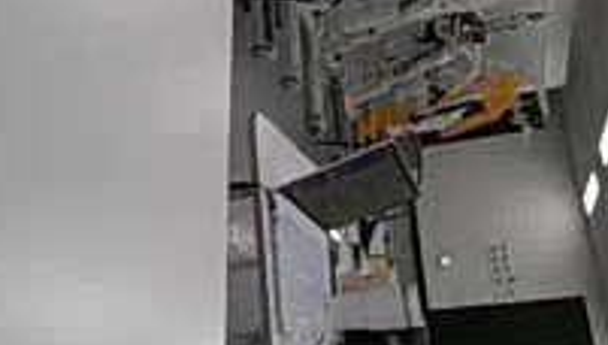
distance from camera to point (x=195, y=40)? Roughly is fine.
627 mm
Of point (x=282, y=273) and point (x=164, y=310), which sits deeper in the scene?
Point (x=282, y=273)
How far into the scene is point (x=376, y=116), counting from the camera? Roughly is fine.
6833 mm
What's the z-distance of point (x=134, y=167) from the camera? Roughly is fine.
475 mm
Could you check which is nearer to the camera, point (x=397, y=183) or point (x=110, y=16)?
Point (x=110, y=16)
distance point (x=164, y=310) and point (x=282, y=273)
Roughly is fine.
656 mm
